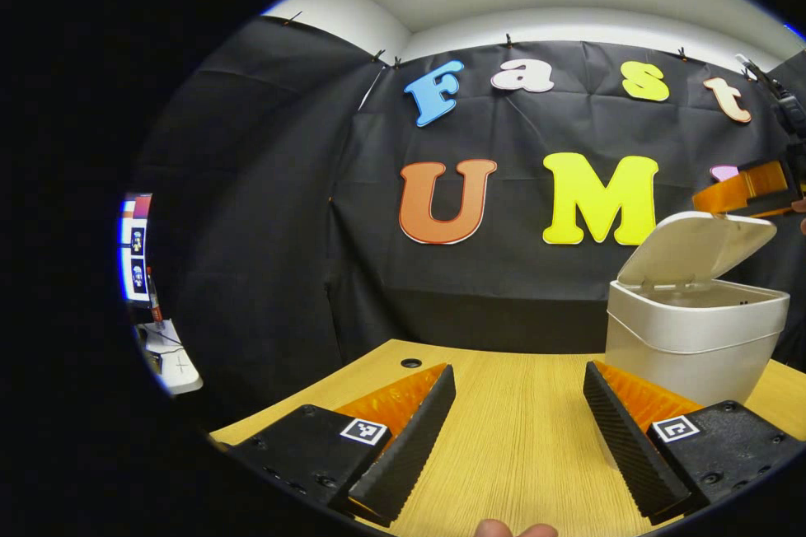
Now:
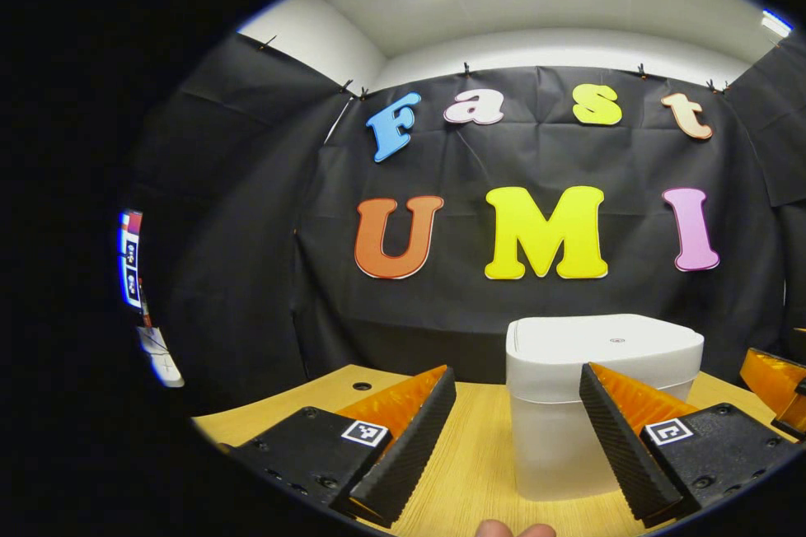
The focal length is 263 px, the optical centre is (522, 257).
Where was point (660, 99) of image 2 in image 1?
[702, 81]
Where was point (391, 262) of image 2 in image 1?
[441, 226]
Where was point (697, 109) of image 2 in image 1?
[736, 95]
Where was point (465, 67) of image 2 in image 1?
[507, 38]
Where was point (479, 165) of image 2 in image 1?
[533, 131]
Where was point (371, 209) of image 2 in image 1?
[416, 173]
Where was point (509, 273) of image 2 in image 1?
[568, 237]
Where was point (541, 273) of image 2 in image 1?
[599, 238]
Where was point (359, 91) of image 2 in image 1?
[392, 60]
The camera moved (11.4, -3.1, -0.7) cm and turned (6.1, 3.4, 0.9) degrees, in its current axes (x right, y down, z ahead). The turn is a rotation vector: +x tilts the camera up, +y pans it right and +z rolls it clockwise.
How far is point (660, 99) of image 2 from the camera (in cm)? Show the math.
Match in image 1: (702, 81)
Lens distortion: too large to triangulate
Depth ≈ 74.0 cm
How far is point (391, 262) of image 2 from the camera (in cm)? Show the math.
Match in image 1: (441, 226)
Lens distortion: too large to triangulate
Depth ≈ 69.1 cm
